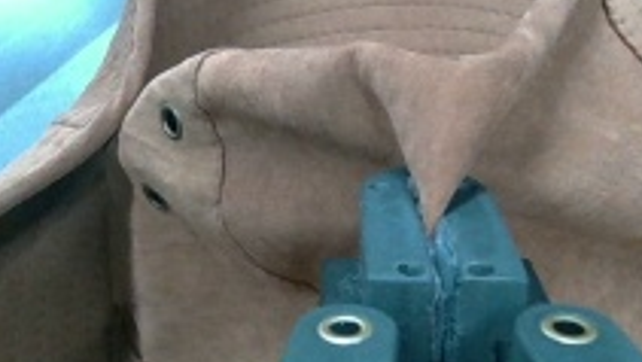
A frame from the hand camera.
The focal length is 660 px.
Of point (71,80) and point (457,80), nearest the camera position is point (457,80).
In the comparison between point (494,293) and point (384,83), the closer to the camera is point (494,293).
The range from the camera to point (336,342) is 7.2 cm.
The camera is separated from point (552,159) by 14.3 cm.
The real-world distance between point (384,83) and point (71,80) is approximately 164.8 cm.
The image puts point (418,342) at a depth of 8.3 cm.
